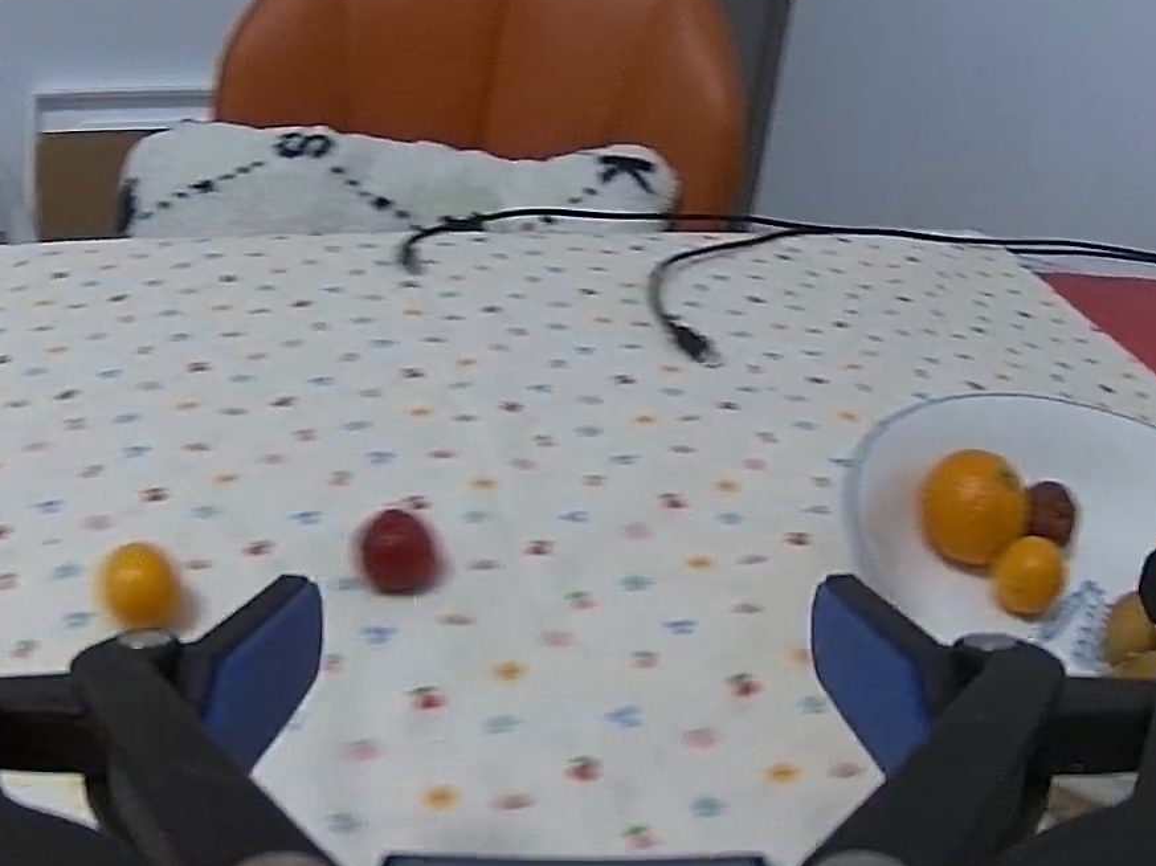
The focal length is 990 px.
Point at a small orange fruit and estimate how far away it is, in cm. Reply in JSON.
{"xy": [976, 503], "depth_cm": 30.2}
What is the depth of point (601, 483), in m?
0.346
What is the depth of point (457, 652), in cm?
26.7
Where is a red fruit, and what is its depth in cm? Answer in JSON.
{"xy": [395, 546], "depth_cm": 28.0}
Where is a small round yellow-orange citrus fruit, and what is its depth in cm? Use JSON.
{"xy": [137, 581], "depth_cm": 24.7}
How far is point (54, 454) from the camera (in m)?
0.318
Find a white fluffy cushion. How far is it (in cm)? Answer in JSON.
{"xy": [196, 180], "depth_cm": 77.3}
